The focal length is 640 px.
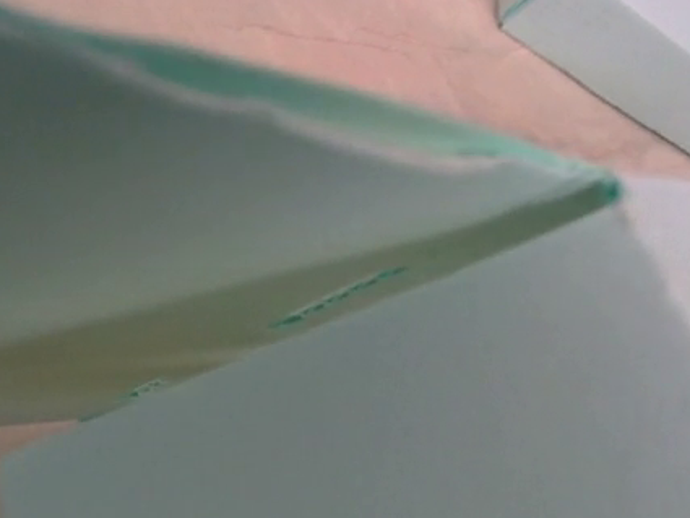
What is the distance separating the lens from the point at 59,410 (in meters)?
0.115

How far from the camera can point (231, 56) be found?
0.606 ft

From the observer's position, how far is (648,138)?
1.036 feet

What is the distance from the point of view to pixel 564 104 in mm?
280

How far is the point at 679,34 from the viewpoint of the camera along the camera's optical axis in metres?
0.271

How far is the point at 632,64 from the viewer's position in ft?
0.918

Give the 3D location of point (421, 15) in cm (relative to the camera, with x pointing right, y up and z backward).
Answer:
(2.9, 9.2, -24.1)

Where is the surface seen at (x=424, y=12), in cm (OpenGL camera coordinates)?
(3.0, 9.4, -24.3)

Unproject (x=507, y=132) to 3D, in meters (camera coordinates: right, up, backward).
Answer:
(0.063, 0.049, -0.250)

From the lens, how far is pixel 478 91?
9.73 inches

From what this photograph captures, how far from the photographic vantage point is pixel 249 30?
0.628 feet

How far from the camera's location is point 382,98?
0.206 metres
